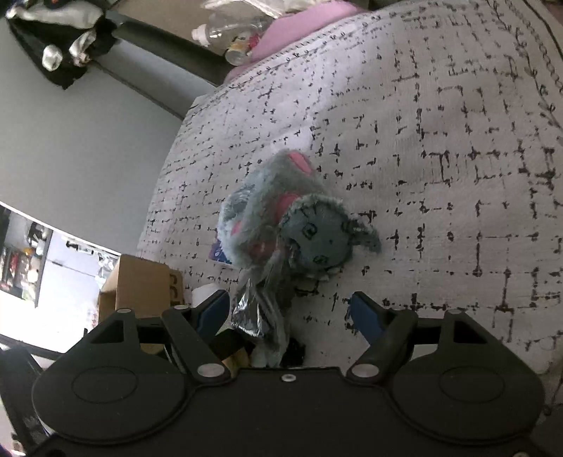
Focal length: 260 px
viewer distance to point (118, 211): 1222 millimeters
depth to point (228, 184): 349 millimeters
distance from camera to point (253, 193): 180 millimeters
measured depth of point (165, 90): 1229 millimeters
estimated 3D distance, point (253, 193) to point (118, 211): 1385 millimeters
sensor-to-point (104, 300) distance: 360 millimeters
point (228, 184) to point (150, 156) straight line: 1295 millimeters
